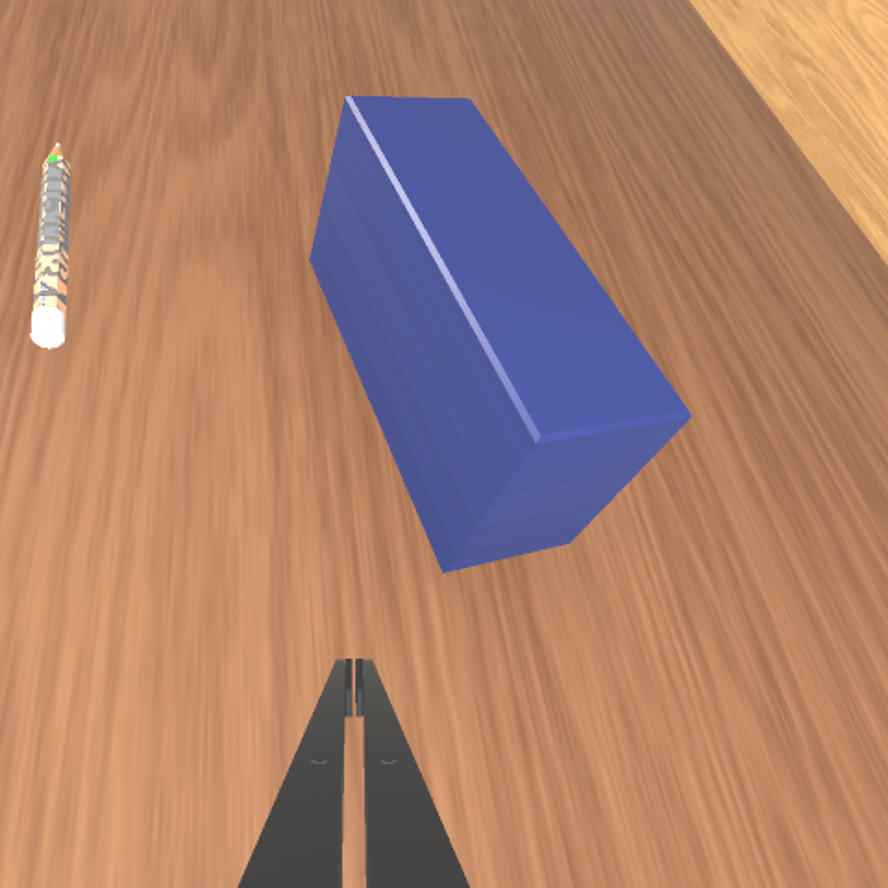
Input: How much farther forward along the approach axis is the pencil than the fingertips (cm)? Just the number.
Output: 11.2
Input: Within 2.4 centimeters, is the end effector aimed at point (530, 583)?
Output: Nope
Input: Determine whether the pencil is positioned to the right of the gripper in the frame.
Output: Nope
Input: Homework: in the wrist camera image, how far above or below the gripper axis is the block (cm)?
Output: 7.6 up
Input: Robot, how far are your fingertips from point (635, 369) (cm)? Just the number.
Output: 10.8
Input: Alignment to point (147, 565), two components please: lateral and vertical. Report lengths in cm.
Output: 6.0 to the left, 1.0 up
